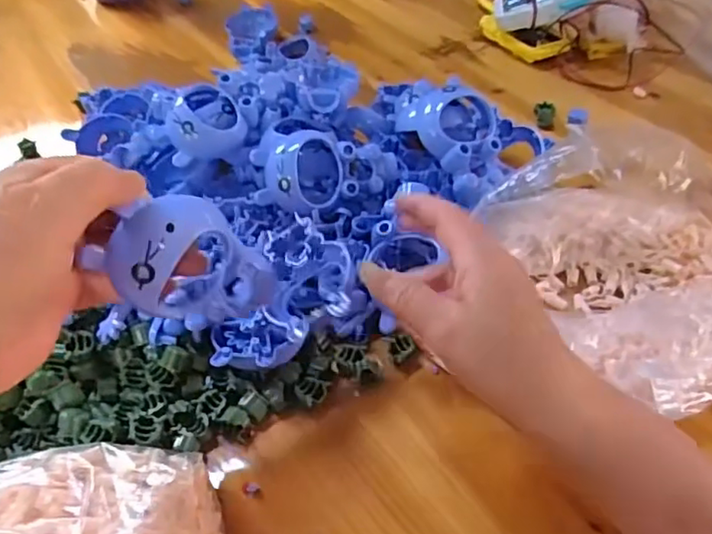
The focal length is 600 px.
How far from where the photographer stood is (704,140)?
0.568 meters

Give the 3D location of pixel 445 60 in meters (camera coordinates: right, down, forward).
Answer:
(0.102, -0.232, 0.717)

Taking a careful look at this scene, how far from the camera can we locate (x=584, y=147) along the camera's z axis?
41.0cm

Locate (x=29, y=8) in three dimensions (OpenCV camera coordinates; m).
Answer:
(-0.473, -0.371, 0.911)

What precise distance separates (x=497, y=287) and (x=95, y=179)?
174 millimetres

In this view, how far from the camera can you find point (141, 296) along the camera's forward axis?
270mm

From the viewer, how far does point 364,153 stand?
0.451 metres

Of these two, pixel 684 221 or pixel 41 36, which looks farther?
pixel 41 36

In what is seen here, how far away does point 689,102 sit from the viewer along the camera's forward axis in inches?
23.61

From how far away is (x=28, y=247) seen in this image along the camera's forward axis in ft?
0.688

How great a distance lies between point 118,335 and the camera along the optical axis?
38.0 centimetres

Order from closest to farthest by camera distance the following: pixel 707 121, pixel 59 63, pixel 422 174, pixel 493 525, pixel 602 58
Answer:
pixel 493 525
pixel 422 174
pixel 707 121
pixel 602 58
pixel 59 63

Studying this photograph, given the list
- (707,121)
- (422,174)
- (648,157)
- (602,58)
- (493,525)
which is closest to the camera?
(493,525)

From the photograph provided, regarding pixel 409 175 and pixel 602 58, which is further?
pixel 602 58

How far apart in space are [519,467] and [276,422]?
14.8cm

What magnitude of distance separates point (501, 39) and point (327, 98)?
0.319m

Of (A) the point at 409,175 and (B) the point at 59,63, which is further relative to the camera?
(B) the point at 59,63

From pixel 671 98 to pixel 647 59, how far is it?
59 mm

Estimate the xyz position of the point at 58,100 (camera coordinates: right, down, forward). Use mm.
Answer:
(-333, -183, 693)

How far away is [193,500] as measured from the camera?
12.02 inches

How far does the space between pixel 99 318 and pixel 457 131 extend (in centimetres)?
28.6

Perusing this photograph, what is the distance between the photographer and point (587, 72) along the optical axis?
665mm

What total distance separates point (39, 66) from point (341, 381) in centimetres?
62.0
